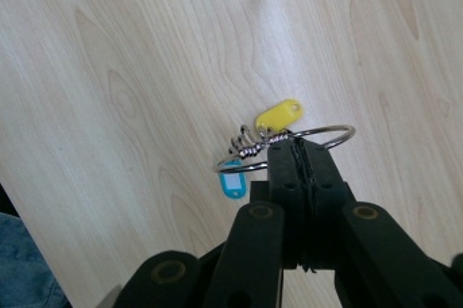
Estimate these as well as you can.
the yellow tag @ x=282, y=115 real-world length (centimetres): 4.4
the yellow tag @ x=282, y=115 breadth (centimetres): 2.3
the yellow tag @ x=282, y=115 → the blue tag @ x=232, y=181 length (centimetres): 7.7
